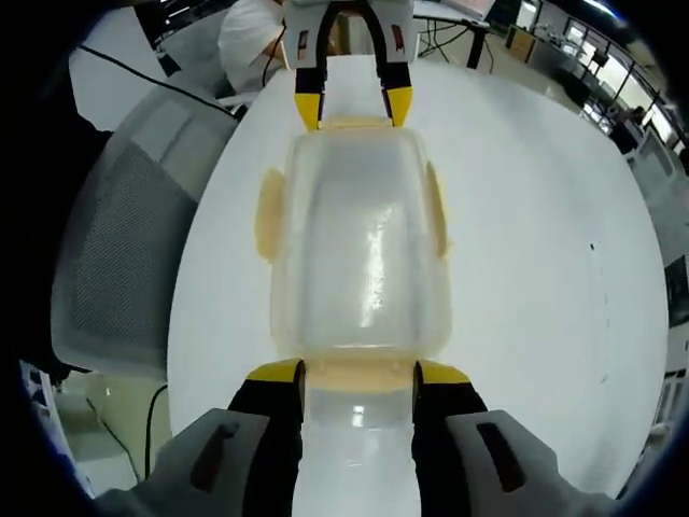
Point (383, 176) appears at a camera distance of eighteen centimetres.
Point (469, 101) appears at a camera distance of thirty centimetres.
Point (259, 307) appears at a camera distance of twenty-one centimetres.
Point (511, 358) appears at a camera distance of seventeen centimetres.
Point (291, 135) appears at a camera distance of twenty-eight centimetres.
